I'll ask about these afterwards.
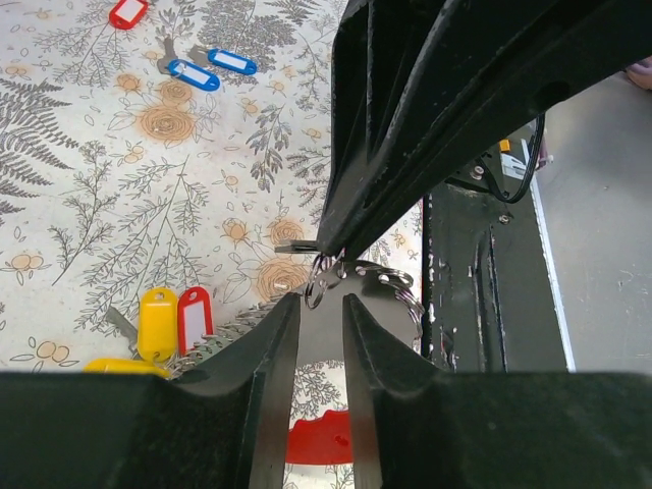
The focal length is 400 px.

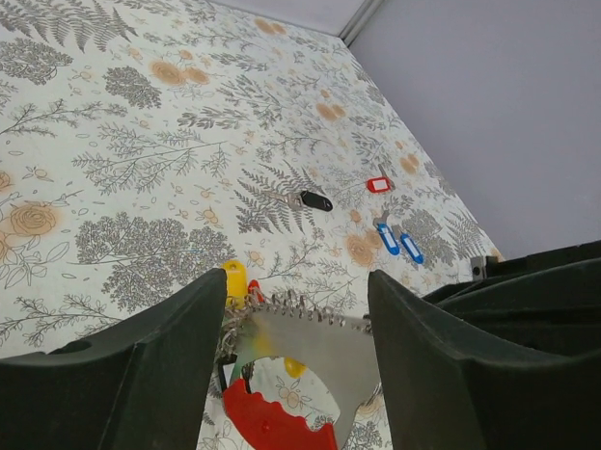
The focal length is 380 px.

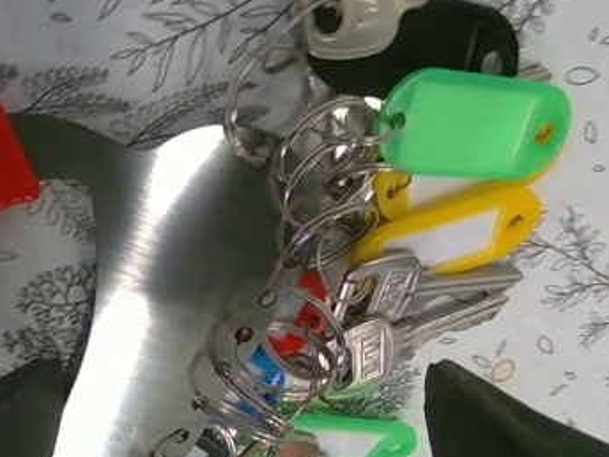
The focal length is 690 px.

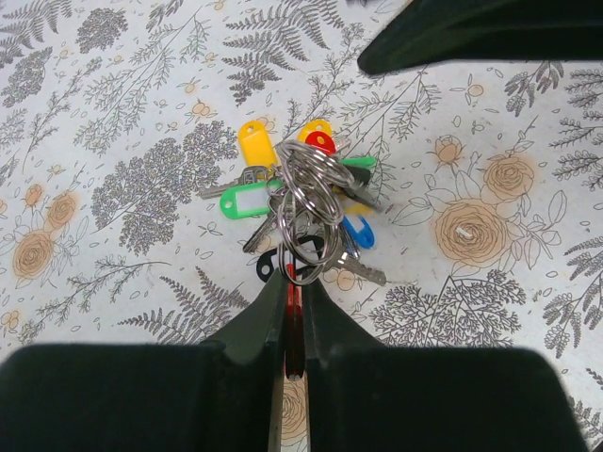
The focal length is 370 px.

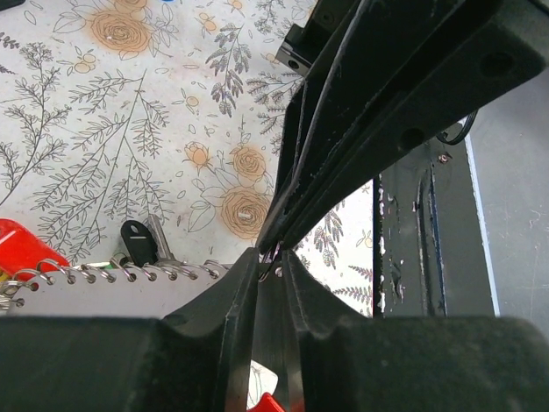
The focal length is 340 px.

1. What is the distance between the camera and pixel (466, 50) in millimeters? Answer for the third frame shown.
143 mm.
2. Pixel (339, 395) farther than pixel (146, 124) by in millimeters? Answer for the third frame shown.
43 mm.
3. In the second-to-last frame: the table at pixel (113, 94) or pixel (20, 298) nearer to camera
Pixel (20, 298).
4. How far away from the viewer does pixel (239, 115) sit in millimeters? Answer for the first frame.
355 mm.
